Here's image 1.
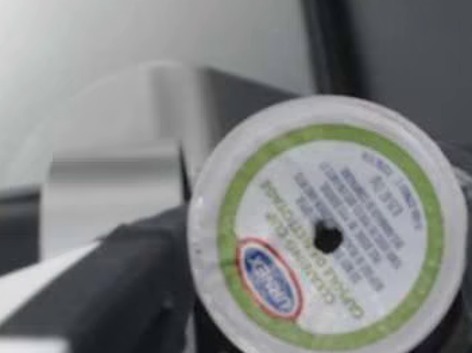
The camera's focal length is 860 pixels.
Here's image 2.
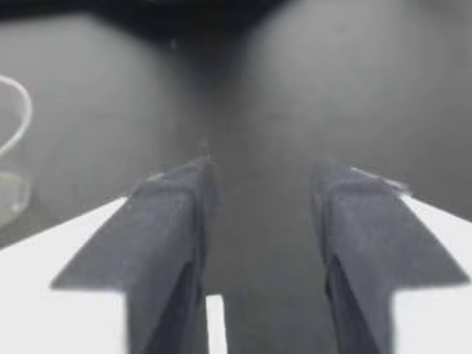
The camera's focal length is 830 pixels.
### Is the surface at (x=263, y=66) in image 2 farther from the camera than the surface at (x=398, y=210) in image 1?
yes

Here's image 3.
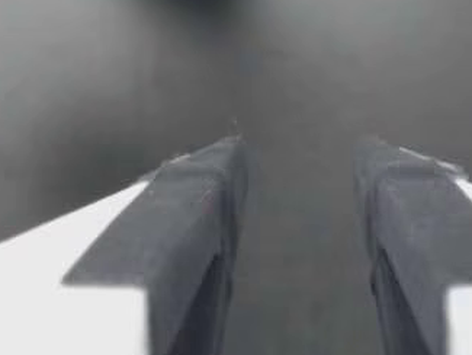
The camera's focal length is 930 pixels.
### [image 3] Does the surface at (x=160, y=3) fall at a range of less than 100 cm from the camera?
yes

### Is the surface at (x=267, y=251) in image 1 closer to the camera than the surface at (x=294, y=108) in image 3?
yes

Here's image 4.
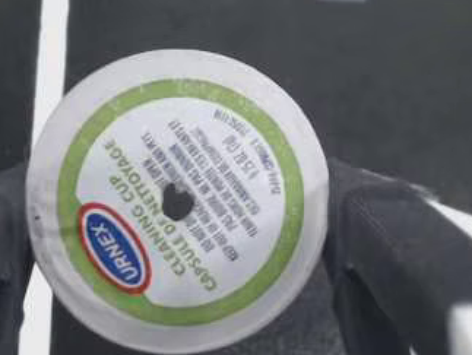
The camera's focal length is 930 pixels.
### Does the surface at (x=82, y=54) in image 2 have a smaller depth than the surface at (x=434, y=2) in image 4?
no

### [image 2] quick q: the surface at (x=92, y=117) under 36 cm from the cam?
no

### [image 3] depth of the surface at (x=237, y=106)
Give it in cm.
about 53.3 cm

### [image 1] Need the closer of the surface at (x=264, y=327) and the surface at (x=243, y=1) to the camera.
the surface at (x=264, y=327)

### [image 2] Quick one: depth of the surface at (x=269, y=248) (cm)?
about 49.9 cm

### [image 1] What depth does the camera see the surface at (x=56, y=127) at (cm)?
about 36.2 cm

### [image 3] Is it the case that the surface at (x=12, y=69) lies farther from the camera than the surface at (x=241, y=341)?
yes

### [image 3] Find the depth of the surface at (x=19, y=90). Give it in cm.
about 55.5 cm

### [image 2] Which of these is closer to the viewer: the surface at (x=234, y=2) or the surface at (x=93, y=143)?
the surface at (x=93, y=143)

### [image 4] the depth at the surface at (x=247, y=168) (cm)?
about 11.7 cm

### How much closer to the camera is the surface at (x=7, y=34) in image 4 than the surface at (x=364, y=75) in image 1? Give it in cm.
34.0 cm

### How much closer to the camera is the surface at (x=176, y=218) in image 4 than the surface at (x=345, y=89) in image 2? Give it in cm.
47.4 cm

